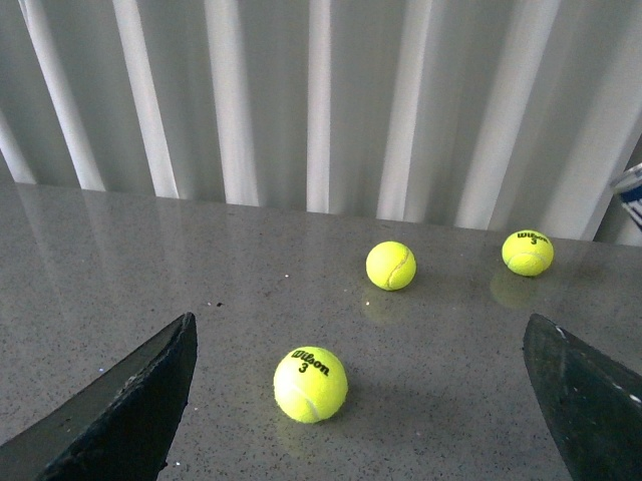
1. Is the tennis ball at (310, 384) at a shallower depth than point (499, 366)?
yes
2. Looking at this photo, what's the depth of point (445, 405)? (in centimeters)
39.7
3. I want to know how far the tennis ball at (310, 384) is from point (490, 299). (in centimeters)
32.1
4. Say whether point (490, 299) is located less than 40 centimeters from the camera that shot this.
no
